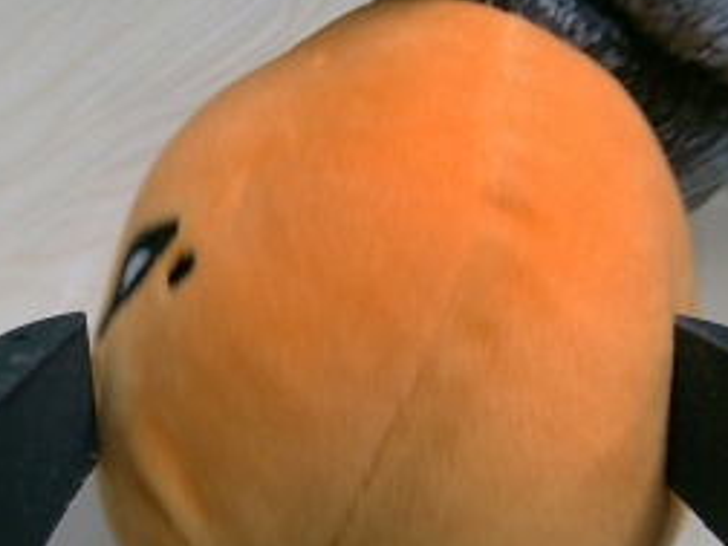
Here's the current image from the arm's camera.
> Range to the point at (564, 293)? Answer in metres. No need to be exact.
Roughly 0.08 m.
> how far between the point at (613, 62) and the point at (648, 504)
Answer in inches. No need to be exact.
Roughly 3 in.
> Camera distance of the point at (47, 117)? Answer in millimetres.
Roughly 261 mm.
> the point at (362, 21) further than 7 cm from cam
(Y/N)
Y.
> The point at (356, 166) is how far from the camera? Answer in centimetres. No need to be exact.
Roughly 8 cm.
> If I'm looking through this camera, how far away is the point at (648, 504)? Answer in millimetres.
Roughly 84 mm.
